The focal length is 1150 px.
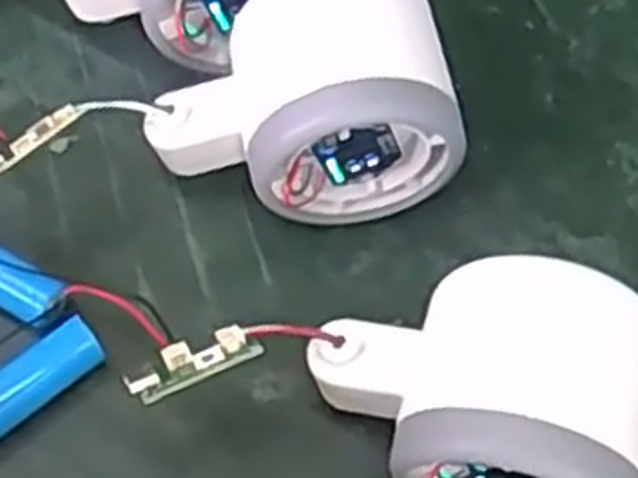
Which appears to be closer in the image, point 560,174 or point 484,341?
point 484,341

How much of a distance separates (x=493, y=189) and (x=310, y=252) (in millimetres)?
59

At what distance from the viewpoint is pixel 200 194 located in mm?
337

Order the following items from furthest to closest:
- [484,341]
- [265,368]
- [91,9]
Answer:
[91,9] → [265,368] → [484,341]

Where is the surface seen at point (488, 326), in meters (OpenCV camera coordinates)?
(0.041, 0.021, 0.283)

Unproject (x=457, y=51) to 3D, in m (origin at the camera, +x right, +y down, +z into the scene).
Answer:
(0.045, -0.061, 0.371)

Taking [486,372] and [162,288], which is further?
[162,288]

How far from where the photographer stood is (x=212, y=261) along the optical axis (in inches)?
12.93

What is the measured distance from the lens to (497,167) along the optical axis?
1.146 ft

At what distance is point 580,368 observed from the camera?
0.909 ft

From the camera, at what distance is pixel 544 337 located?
279mm

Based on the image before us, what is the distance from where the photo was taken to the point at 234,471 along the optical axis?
30.5 cm

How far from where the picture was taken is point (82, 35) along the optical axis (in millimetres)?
360

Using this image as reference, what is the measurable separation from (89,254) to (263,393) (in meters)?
0.065

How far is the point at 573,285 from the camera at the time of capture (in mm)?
276

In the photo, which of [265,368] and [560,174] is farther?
[560,174]

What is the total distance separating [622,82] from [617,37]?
0.017m

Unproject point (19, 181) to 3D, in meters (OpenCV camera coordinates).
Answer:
(-0.087, -0.017, 0.333)

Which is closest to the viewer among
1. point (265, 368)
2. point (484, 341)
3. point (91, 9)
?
point (484, 341)

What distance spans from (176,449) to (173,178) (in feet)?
0.262

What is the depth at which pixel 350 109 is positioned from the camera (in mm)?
290

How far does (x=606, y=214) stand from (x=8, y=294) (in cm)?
17.5

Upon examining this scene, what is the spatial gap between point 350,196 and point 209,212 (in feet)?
0.136
